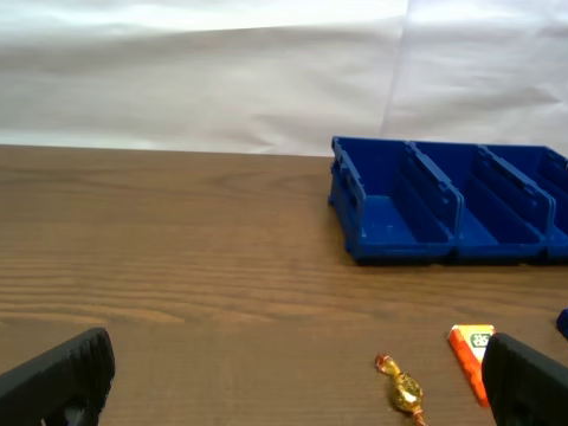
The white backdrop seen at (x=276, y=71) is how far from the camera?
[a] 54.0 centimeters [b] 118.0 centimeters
[a] 54.0 centimeters
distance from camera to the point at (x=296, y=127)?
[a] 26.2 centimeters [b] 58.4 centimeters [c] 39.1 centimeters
[b] 58.4 centimeters
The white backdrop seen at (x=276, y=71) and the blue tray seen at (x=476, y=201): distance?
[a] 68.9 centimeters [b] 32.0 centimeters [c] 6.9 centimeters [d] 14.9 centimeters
[b] 32.0 centimeters
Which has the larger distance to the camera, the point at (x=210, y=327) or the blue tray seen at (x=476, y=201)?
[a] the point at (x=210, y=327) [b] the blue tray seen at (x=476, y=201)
[b] the blue tray seen at (x=476, y=201)
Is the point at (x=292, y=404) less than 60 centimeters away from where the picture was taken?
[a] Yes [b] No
[a] Yes
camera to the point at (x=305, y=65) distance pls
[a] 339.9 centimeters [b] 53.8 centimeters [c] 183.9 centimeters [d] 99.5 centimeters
[b] 53.8 centimeters
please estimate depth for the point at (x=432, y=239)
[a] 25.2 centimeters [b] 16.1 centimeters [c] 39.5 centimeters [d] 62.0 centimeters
[c] 39.5 centimeters
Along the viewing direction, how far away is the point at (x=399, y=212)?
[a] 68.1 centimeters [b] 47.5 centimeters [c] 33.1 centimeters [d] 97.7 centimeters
[b] 47.5 centimeters
